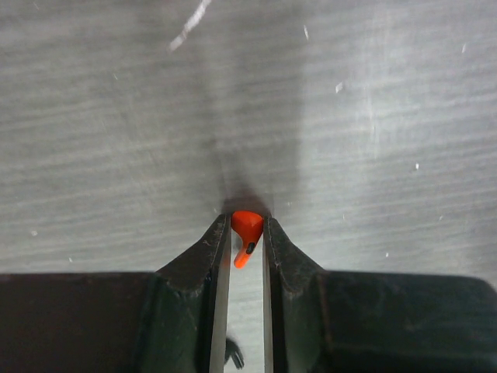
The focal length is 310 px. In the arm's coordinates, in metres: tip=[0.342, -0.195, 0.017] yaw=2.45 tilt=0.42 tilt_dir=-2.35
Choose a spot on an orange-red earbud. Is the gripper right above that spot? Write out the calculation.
Orange-red earbud: pixel (247, 222)
Where the gripper would land: (244, 222)
Offset right in the image ≈ 0.002 m
Offset up in the image ≈ 0.001 m
Image right, in the arm's axes = (cos(yaw), sin(yaw)) = (cos(2.45), sin(2.45)) = (-0.770, 0.638)
Image up, in the arm's axes = (-sin(yaw), cos(yaw)) = (-0.638, -0.770)
Move = offset right * image right + offset up * image up = 0.002 * (-0.770, 0.638) + 0.001 * (-0.638, -0.770) = (-0.002, 0.001) m
Goal = tip + move = (0.342, -0.195) + (-0.002, 0.001) = (0.340, -0.194) m
Distance to move = sqrt((-0.002)^2 + 0.001^2) = 0.002 m
Lined up (within 0.02 m)? 0.002 < 0.02, so yes
